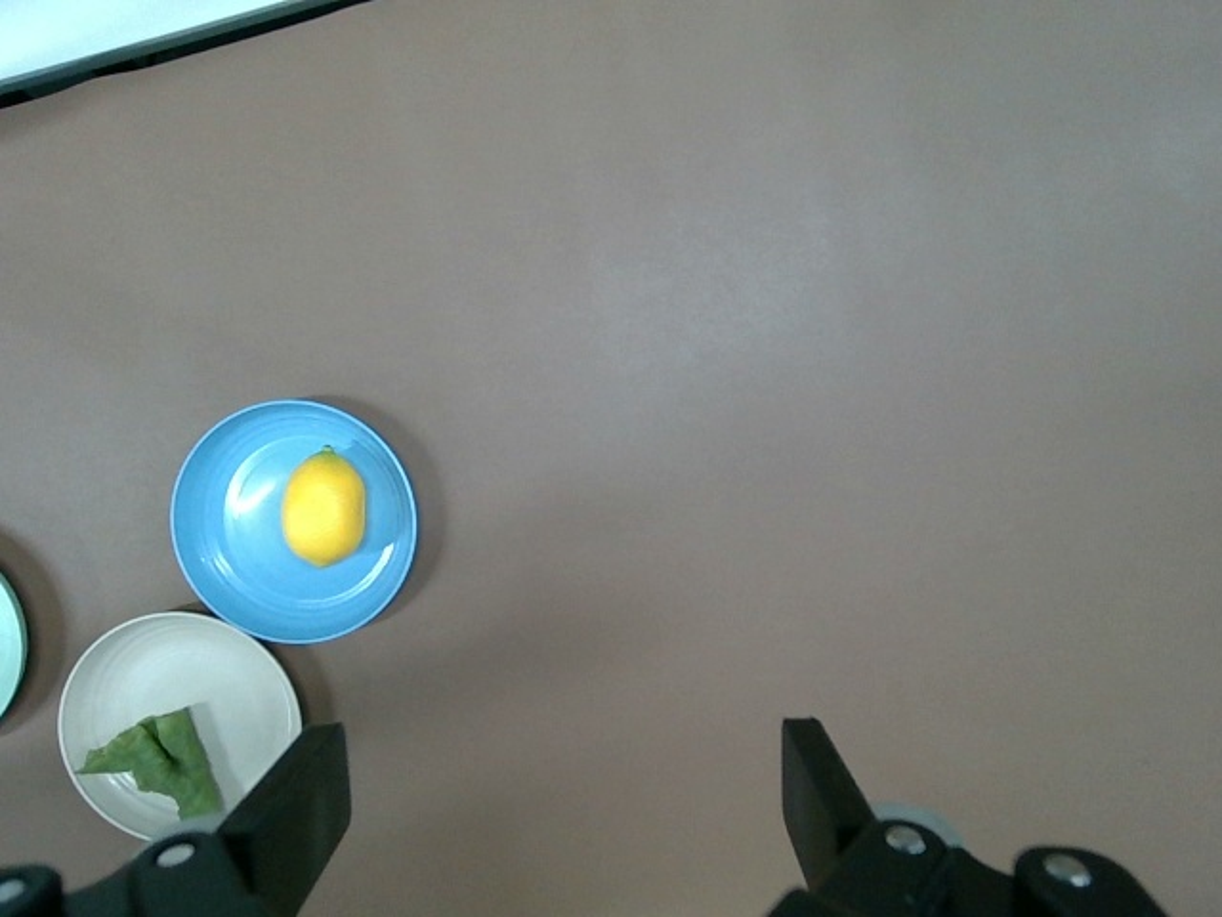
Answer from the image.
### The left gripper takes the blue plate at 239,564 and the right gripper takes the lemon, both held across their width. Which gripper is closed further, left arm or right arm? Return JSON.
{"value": "right arm"}

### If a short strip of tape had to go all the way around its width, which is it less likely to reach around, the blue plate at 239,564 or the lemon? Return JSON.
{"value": "the blue plate"}

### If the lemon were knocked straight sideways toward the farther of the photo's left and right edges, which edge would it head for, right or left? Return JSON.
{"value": "right"}

